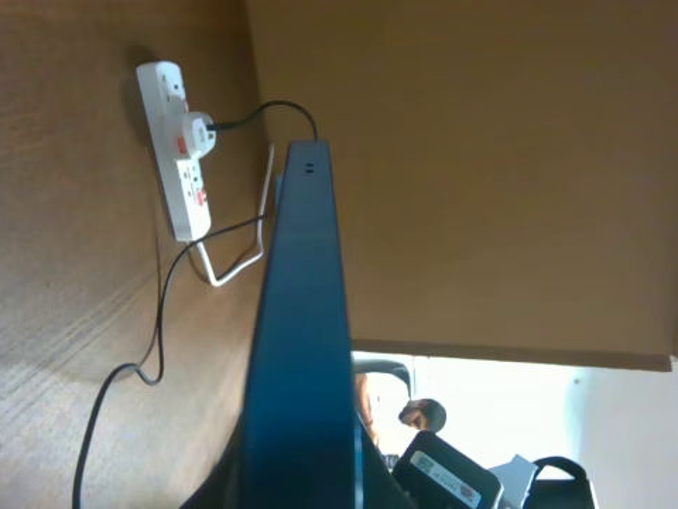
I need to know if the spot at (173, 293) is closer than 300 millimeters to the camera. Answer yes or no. no
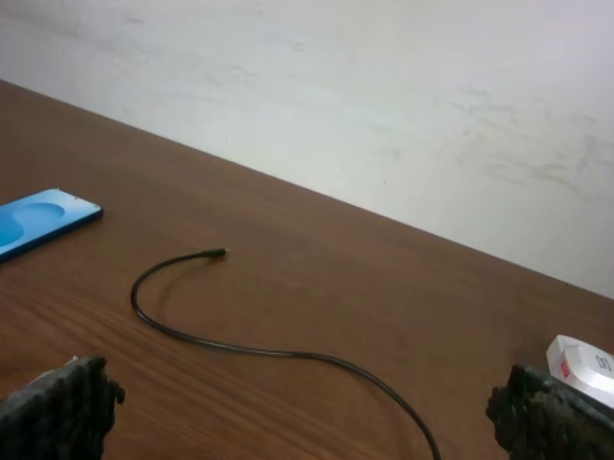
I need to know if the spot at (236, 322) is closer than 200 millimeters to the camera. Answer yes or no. no
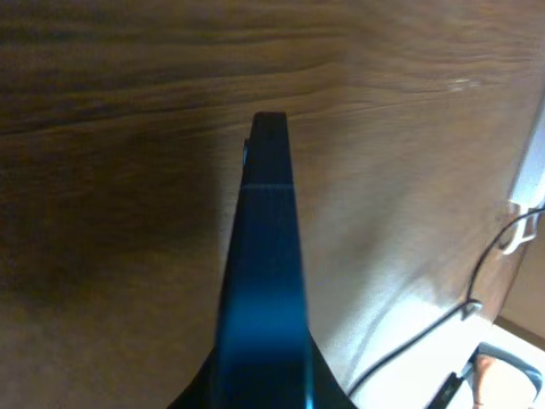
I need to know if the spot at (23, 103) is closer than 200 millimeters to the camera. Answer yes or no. yes
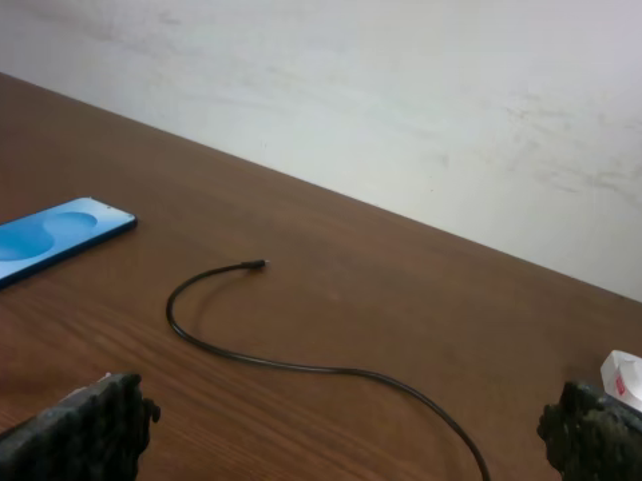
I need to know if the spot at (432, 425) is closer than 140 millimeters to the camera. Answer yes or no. no
